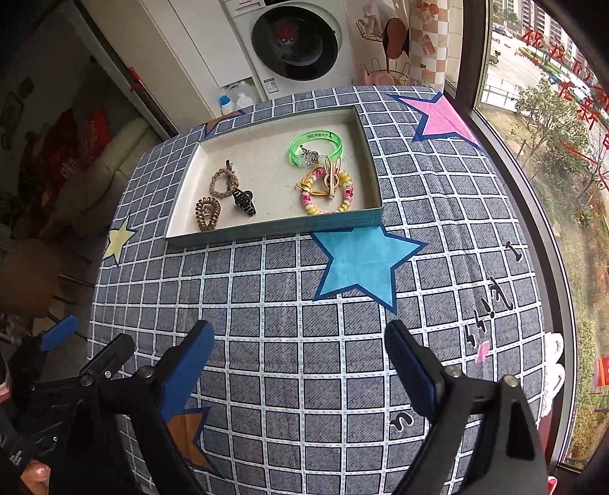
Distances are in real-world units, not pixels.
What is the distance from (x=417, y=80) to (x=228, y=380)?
1198mm

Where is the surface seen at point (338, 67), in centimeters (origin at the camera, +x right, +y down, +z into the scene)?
(23.3, -111.8, 100.7)

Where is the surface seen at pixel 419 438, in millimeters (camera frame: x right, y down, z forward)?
(122, 179, 160)

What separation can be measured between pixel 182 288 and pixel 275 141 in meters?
0.27

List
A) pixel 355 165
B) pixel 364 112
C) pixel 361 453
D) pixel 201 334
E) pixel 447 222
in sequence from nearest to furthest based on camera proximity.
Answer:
pixel 201 334, pixel 361 453, pixel 447 222, pixel 355 165, pixel 364 112

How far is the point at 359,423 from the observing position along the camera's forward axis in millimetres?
184

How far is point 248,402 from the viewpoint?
21.7 centimetres

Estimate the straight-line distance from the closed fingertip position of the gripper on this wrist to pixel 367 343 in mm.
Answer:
117

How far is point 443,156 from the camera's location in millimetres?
269

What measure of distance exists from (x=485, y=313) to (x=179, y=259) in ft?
1.31

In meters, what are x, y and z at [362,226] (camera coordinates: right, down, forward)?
(0.073, -0.038, 0.259)

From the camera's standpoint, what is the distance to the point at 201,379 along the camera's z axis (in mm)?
238

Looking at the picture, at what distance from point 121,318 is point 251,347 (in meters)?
0.26

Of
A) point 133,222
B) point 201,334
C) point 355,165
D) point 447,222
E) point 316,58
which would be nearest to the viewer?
point 201,334

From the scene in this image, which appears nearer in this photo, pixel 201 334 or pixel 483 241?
pixel 201 334

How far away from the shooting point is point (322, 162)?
0.960 feet

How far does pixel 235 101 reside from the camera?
1143mm

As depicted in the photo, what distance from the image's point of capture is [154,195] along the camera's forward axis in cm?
39.7

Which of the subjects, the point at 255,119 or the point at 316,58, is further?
the point at 316,58

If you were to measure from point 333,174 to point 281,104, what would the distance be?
259 millimetres

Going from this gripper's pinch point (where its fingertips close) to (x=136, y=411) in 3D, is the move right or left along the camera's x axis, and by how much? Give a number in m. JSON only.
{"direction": "left", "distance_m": 0.055}

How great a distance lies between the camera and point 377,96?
1.144 feet

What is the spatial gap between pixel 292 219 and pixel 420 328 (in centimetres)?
17.4

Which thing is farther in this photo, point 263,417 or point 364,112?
point 364,112

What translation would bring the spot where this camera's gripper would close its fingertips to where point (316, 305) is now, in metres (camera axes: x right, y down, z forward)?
(0.018, 0.011, 0.112)

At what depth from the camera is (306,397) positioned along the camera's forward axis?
0.677 feet

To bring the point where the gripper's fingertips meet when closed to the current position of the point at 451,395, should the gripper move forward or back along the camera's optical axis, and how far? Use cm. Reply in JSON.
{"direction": "back", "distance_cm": 7.4}
